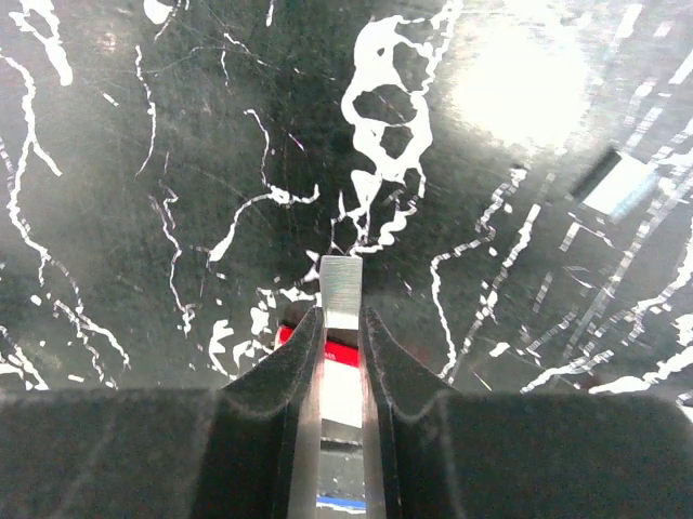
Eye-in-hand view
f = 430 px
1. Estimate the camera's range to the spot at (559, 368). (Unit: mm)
The camera is 180 mm from the spot at (559, 368).
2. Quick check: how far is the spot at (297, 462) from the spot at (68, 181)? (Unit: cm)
About 12.6 cm.
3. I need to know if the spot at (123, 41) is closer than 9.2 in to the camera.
yes
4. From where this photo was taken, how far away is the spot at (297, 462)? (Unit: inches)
2.4 in.
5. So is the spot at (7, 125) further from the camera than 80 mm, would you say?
yes
